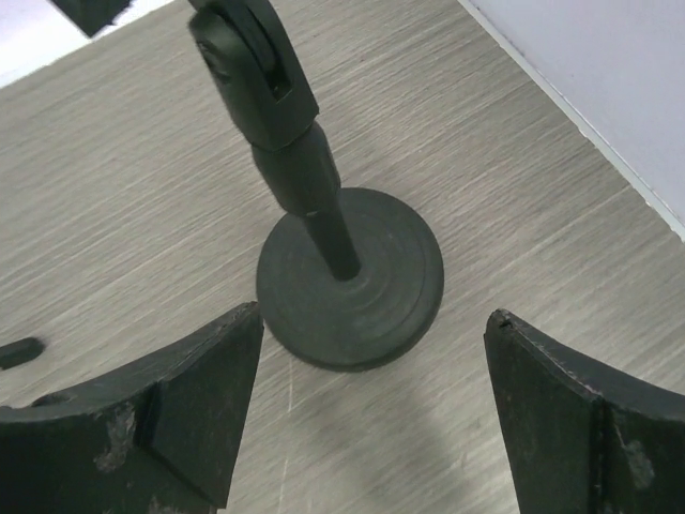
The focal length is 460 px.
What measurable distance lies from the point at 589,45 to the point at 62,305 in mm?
365

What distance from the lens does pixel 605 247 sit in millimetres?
258

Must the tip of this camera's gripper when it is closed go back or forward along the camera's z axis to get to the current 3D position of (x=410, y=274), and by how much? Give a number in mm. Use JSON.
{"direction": "forward", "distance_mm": 104}

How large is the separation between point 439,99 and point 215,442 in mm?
267

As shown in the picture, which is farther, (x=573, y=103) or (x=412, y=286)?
(x=573, y=103)

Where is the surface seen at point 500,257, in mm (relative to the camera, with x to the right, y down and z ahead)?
(93, 0, 266)

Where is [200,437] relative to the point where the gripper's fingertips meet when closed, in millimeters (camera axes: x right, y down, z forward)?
(-41, 20, -45)

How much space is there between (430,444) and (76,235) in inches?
10.21

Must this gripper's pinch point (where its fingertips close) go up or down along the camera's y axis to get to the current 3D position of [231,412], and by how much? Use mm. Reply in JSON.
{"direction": "down", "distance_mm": 21}

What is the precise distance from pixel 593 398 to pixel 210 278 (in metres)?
0.25

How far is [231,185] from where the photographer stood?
311mm

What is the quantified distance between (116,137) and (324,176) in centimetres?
24.8

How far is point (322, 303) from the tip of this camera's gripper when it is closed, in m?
0.11

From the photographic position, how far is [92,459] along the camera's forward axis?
0.07m

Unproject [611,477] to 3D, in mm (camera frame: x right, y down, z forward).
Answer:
(41, 33, 66)

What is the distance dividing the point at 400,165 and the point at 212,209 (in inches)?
4.92

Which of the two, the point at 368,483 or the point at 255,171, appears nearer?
the point at 368,483

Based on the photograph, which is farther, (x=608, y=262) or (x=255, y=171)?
(x=255, y=171)

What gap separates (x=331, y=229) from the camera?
20.0cm

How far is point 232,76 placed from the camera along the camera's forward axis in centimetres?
10.9

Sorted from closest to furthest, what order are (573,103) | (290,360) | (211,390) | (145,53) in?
(211,390)
(290,360)
(573,103)
(145,53)

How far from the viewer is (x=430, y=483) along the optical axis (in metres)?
0.23

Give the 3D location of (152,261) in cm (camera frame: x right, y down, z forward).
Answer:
(-11.9, 0.3, 30.1)

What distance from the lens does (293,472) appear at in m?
0.24

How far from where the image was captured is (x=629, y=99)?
26.5cm

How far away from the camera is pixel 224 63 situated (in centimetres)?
10.6

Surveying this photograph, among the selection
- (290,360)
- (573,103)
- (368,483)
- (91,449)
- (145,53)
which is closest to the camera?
(91,449)
